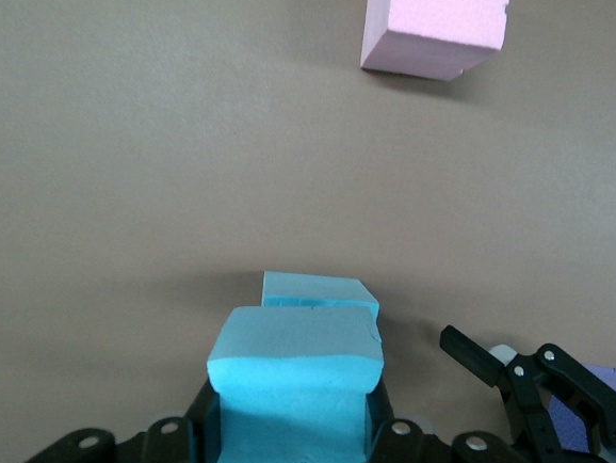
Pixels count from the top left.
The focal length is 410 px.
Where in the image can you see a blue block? 295,385
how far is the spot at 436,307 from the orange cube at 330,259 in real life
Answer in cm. not found
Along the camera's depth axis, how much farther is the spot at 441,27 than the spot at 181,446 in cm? 8.6 cm
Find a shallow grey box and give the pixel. no shallow grey box in view
